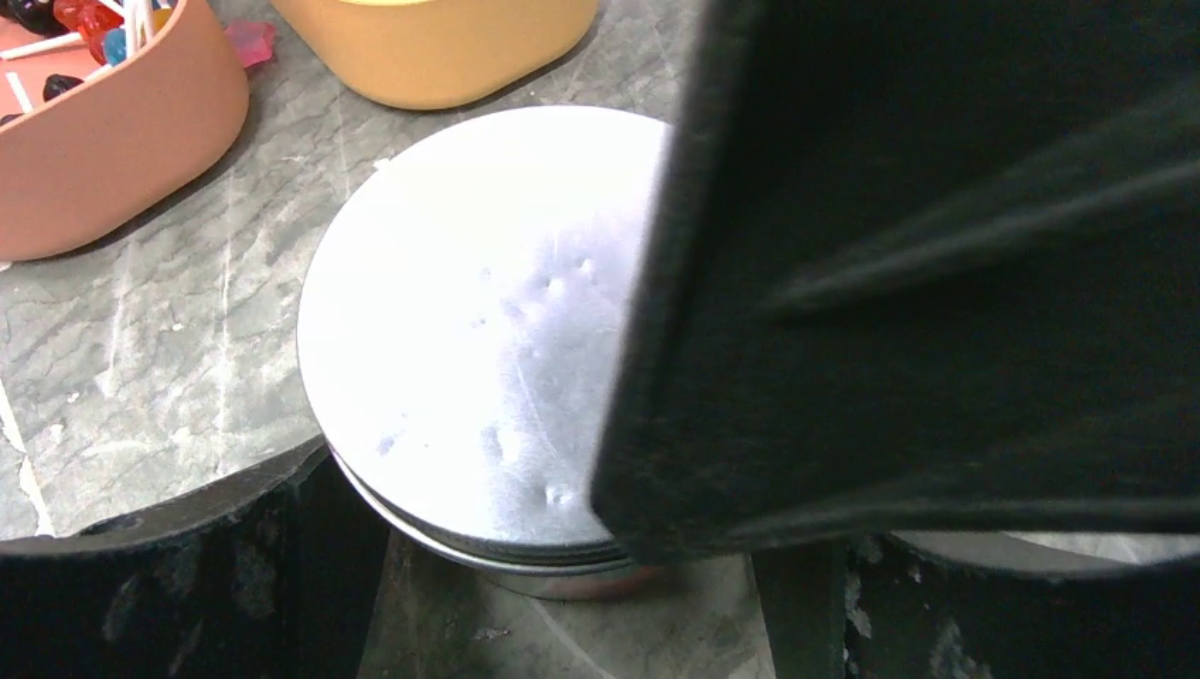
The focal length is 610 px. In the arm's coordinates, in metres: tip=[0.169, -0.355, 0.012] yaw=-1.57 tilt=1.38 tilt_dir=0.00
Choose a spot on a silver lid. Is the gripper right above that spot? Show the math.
Silver lid: at (464, 297)
Going straight down, the gripper lands at: (573, 415)
Error right in the image ≈ -0.017 m
Error up in the image ≈ -0.005 m (as if seen from straight overhead; perspective puts the point's pixel above the landing spot)
Image right, in the arm's axes = (cos(yaw), sin(yaw)) = (cos(-1.57), sin(-1.57)) = (0.001, -1.000)
Image up, in the arm's axes = (-sin(yaw), cos(yaw)) = (1.000, 0.001)
Move = error right × image right + error up × image up = -0.017 × (0.001, -1.000) + (-0.005) × (1.000, 0.001) = (-0.005, 0.017) m
Target = tip + move = (0.169, -0.355) + (-0.005, 0.017) = (0.164, -0.338) m
Length of the move = √((-0.005)² + 0.017²) = 0.018 m
Lined up (within 0.02 m)? 0.018 < 0.02, so yes
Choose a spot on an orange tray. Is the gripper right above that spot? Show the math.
Orange tray: at (106, 149)
Going straight down, the gripper lands at: (573, 415)
Error right in the image ≈ -0.122 m
Error up in the image ≈ 0.061 m
Image right, in the arm's axes = (cos(yaw), sin(yaw)) = (cos(-1.57), sin(-1.57)) = (0.001, -1.000)
Image up, in the arm's axes = (-sin(yaw), cos(yaw)) = (1.000, 0.001)
Move = error right × image right + error up × image up = -0.122 × (0.001, -1.000) + 0.061 × (1.000, 0.001) = (0.061, 0.122) m
Target = tip + move = (0.169, -0.355) + (0.061, 0.122) = (0.230, -0.233) m
Length of the move = √(0.061² + 0.122²) = 0.136 m
Lined up (within 0.02 m)? 0.136 ≥ 0.02, so no
